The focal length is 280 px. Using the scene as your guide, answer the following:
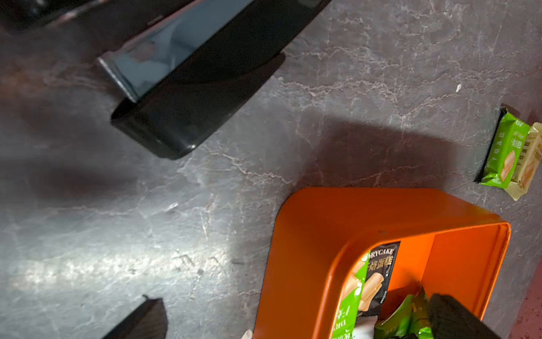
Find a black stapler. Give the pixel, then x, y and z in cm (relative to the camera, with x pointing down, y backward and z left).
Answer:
(184,37), at (-4.3, -9.8, 3.0)

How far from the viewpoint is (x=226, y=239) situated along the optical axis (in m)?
0.159

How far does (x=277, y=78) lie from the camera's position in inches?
5.66

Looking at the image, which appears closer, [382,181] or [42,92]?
[42,92]

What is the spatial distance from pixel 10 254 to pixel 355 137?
17.5cm

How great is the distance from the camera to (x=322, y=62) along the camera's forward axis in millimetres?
153

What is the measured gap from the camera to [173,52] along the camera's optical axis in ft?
0.323

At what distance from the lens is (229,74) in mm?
106

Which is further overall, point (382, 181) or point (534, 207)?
point (534, 207)

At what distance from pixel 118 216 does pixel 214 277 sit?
60 mm

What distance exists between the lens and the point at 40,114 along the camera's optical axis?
10.8 cm

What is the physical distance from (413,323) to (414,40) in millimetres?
224

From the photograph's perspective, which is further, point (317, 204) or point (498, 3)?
point (498, 3)

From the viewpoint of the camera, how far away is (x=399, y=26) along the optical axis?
17.0 centimetres

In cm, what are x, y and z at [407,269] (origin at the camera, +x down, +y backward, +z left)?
(8.7, -25.4, -12.9)

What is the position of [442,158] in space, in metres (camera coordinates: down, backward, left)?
(-0.009, -0.237, -0.156)

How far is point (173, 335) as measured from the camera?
162mm

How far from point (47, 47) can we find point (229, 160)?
0.261 feet
